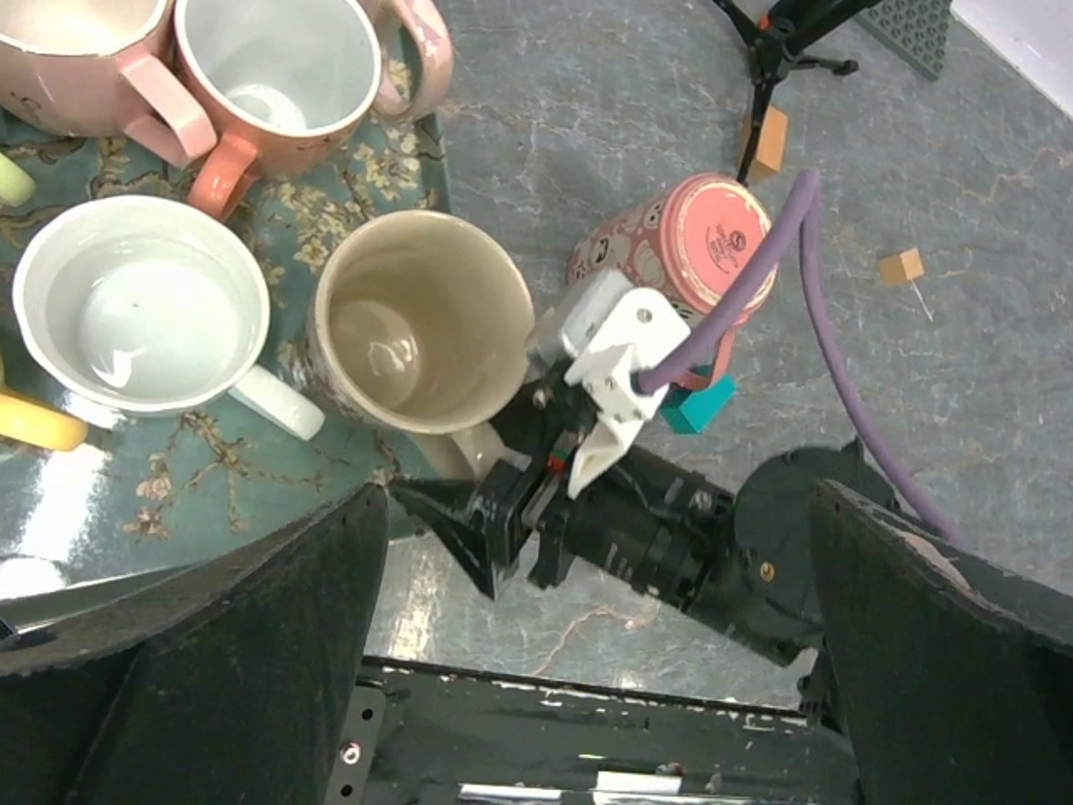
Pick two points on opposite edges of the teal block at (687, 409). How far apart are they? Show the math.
True span ≈ 4.9 cm
Opposite edges: (663, 416), (729, 400)
Span in the image = √((729 - 663)² + (416 - 400)²) = 68 px
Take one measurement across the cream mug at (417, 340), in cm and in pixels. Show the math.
True span ≈ 9.0 cm
Opposite edges: (390, 427), (457, 218)
Span in the image = √((457 - 390)² + (427 - 218)²) = 219 px
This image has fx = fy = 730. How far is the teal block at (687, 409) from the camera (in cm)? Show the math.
Distance from the camera = focal length × true span / span in the image = 730 × 4.9 / 68 = 52.6 cm
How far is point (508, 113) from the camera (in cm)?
48.0
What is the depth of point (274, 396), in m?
0.318
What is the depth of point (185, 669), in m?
0.077
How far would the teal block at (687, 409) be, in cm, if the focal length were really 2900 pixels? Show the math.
Distance from the camera = focal length × true span / span in the image = 2900 × 4.9 / 68 = 209.0 cm
